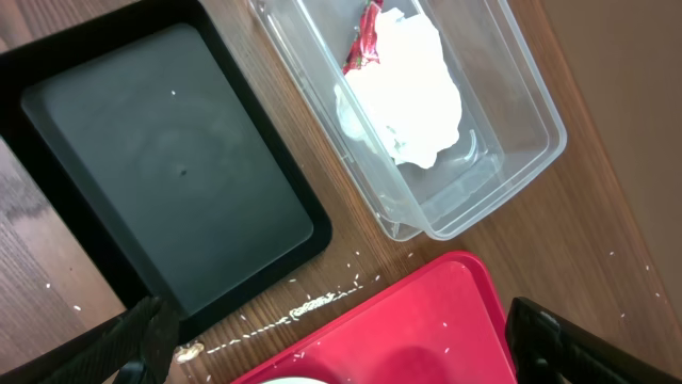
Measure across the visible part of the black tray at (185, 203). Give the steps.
Real size: about 27.7 cm
Edges: (73, 28), (252, 297)
Size in pixels = sqrt((252 - 73)^2 + (297 - 28)^2) = 323 px
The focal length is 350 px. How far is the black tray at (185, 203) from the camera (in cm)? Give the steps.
Depth = focal length * real size / size in pixels = 350 * 27.7 / 323 = 30.0 cm
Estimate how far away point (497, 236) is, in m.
0.443
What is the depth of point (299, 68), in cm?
36.1
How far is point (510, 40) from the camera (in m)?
0.335
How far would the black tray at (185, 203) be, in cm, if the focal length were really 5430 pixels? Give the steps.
Depth = focal length * real size / size in pixels = 5430 * 27.7 / 323 = 465.7 cm
